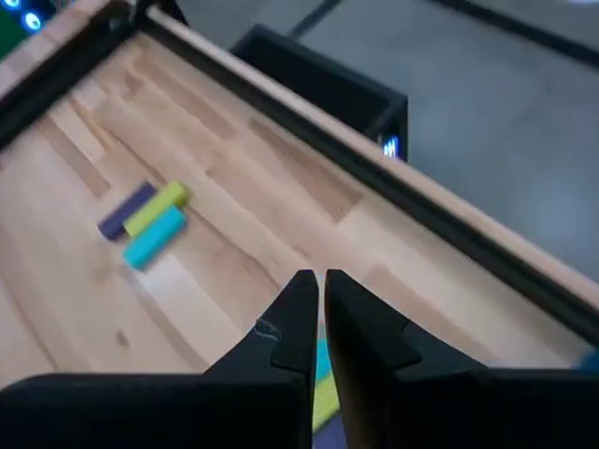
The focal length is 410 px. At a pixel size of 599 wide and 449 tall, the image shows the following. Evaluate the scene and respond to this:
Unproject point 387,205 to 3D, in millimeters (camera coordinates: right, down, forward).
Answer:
(84, -19, 392)

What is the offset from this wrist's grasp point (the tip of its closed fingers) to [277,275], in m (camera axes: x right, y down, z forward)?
(-0.029, 0.031, 0.281)

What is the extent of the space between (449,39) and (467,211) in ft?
4.649

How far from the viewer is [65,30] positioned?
2.116 feet

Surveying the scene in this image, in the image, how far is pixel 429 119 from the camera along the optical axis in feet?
4.617

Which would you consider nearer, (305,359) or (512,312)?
(305,359)

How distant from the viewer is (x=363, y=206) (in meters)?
0.398

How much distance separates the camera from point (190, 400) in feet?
0.111

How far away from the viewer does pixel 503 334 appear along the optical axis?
32.5 cm

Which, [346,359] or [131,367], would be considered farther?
[131,367]

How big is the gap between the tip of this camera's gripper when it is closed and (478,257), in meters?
0.273

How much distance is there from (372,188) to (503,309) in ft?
0.515

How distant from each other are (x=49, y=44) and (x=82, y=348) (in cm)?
51.8

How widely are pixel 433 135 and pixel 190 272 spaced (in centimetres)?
117.2

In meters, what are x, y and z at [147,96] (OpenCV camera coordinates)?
(-0.204, -0.172, 0.538)

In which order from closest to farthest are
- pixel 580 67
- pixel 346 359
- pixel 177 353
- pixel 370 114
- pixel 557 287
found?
1. pixel 346 359
2. pixel 557 287
3. pixel 177 353
4. pixel 370 114
5. pixel 580 67

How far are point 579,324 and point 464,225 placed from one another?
0.110 metres

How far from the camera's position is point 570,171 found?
4.000 ft

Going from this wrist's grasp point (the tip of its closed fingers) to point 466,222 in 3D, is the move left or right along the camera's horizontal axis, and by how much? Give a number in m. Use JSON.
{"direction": "right", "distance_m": 0.135}

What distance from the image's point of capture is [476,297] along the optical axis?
34.1cm

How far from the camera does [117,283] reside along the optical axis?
428 millimetres

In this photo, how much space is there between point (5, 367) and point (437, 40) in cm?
163.9

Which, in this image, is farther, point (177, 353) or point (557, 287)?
point (177, 353)

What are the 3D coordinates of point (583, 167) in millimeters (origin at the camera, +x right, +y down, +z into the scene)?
(841, -168, 1214)

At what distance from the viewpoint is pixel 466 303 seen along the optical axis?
0.341 m

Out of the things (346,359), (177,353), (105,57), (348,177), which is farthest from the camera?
(105,57)

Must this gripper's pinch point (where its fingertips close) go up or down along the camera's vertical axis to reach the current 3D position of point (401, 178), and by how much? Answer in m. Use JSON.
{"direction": "up", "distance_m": 0.060}
